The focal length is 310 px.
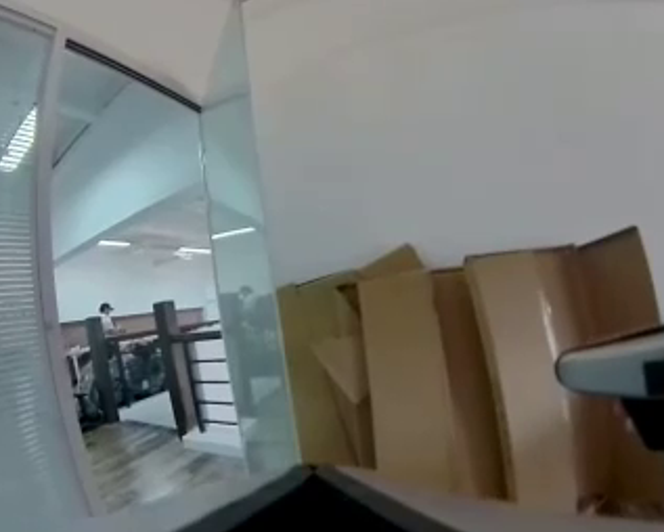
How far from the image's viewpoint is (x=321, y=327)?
140.1 cm

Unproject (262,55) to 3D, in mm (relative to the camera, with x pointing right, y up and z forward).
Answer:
(-421, 1404, 1899)

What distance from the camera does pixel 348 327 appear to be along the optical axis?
1.303m

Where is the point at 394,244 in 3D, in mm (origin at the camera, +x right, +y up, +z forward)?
(292, 104, 1476)

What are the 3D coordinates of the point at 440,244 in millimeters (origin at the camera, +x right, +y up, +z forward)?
(488, 104, 1408)

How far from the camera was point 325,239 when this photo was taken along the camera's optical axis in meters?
1.608

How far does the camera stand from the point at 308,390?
4.400 feet

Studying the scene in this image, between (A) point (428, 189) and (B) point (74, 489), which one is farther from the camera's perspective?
(A) point (428, 189)

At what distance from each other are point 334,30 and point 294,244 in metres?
1.326

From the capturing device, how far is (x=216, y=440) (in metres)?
1.990

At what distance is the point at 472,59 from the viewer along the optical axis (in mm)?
1424

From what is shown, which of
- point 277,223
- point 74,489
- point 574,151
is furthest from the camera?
point 277,223

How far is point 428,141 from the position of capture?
1467 mm

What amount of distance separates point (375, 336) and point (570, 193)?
3.506 ft

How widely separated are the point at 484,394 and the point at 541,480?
384 mm

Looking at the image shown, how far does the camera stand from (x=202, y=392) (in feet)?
7.222

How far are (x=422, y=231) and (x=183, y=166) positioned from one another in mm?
1845

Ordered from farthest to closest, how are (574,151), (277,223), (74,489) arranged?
(277,223) → (574,151) → (74,489)

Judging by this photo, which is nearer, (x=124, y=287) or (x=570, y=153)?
(x=570, y=153)

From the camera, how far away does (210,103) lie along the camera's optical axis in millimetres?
1618

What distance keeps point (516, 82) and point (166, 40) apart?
175.3cm

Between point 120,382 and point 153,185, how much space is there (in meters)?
2.380

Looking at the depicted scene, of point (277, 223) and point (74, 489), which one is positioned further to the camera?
point (277, 223)
